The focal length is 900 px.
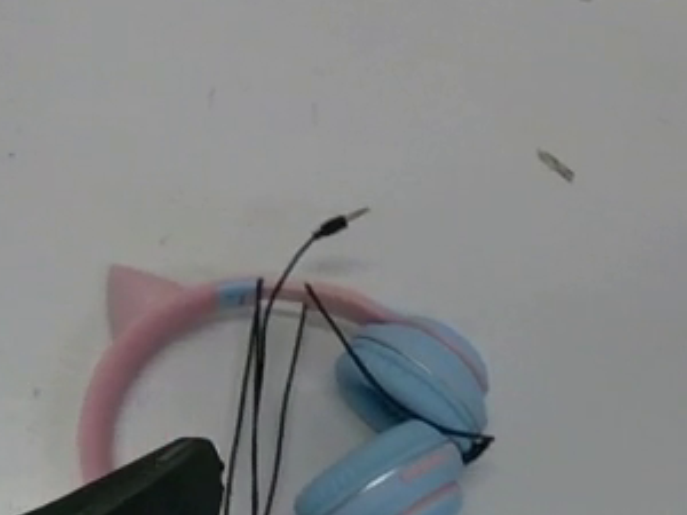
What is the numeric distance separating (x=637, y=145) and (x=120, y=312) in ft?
1.298

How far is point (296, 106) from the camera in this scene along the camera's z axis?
604 mm

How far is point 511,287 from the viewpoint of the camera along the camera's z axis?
0.590 metres

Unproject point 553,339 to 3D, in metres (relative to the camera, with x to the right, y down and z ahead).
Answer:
(0.138, 0.054, 0.581)

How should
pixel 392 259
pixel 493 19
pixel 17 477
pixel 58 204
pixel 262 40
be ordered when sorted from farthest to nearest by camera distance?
pixel 493 19 → pixel 262 40 → pixel 392 259 → pixel 58 204 → pixel 17 477

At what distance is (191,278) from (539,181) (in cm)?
25.2

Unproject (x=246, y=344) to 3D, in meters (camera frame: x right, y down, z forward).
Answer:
(-0.054, 0.050, 0.528)

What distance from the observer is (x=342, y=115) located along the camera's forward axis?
0.611m

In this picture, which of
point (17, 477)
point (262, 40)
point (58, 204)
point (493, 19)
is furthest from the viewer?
point (493, 19)

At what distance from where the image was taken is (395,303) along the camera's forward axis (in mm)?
563

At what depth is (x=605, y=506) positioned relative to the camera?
0.540 metres

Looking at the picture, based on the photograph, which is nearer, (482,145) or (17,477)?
(17,477)

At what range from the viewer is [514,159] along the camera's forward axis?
0.635 m

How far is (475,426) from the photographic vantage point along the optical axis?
0.475m

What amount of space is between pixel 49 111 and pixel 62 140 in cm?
2.0

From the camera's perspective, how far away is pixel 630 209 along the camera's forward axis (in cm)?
64.6

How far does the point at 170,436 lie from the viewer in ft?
1.626

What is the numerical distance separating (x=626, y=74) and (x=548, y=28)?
71 millimetres

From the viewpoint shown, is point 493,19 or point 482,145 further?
point 493,19

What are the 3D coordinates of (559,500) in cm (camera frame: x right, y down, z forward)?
(13.3, 15.0, 53.4)

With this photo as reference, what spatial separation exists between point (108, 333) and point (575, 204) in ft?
1.065

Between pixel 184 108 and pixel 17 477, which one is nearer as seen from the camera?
pixel 17 477

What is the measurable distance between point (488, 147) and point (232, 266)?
0.204 metres
